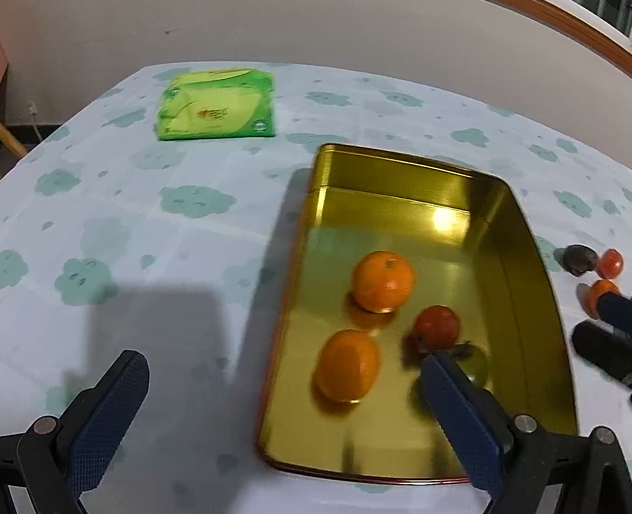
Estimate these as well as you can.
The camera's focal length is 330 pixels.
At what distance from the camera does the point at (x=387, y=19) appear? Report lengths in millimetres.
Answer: 782 millimetres or so.
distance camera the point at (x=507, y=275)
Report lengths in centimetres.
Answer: 25.0 centimetres from the camera.
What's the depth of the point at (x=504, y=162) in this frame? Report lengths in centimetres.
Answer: 38.3 centimetres from the camera.
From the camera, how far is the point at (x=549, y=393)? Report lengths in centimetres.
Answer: I'd say 16.1 centimetres.
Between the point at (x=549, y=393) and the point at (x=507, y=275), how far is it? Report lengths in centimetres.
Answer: Looks like 11.4 centimetres.
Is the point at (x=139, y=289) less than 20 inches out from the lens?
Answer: yes
